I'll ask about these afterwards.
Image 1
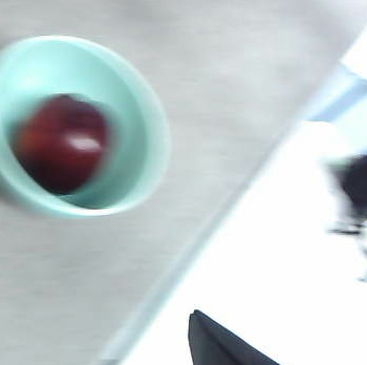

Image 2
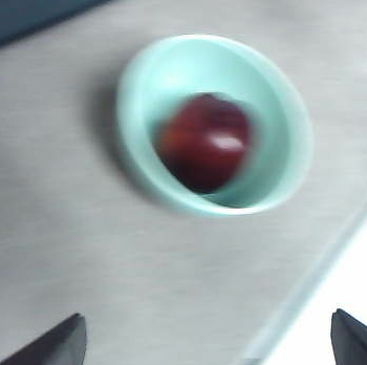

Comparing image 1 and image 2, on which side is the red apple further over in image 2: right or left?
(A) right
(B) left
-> A
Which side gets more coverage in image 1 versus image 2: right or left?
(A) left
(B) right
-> B
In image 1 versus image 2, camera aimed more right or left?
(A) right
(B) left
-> A
